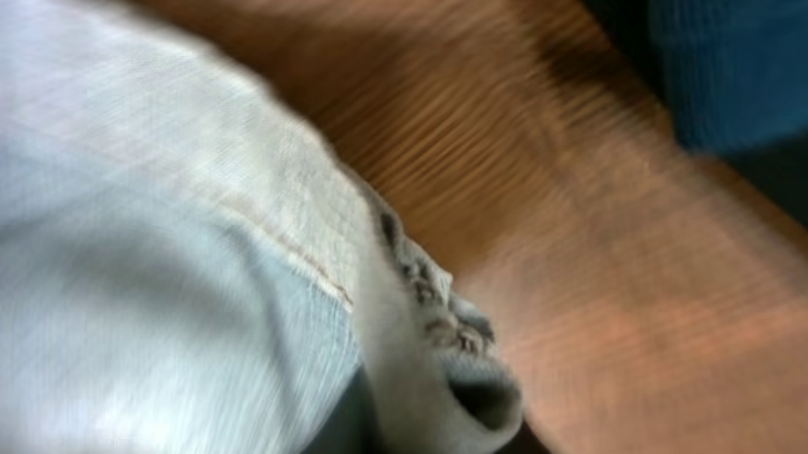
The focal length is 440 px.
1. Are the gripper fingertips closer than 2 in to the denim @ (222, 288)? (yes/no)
no
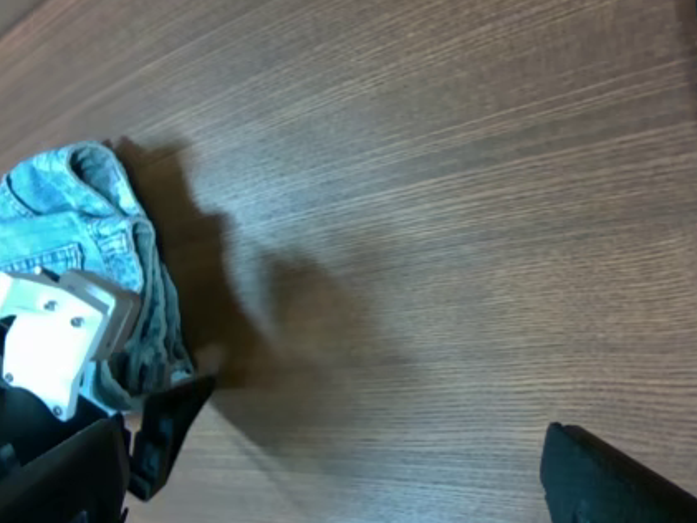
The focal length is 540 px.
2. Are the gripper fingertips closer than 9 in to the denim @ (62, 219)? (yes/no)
no
